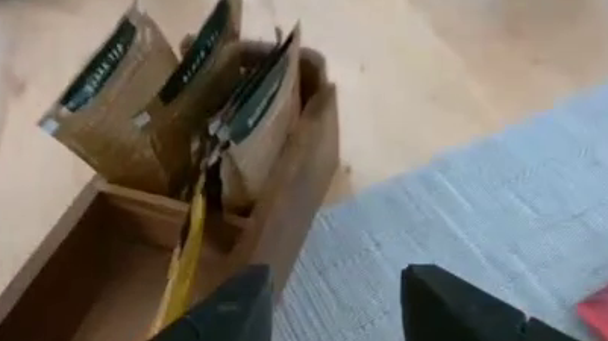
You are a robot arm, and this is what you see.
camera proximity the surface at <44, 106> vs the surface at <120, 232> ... The surface at <120, 232>
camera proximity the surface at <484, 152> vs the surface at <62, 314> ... The surface at <62, 314>
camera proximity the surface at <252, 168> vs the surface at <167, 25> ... The surface at <252, 168>
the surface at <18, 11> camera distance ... 0.407m
